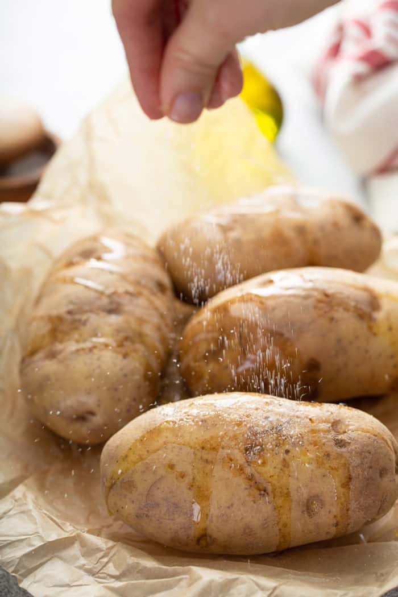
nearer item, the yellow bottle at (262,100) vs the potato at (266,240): The potato
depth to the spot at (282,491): 43.2 centimeters
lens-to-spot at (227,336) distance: 48.9 centimeters
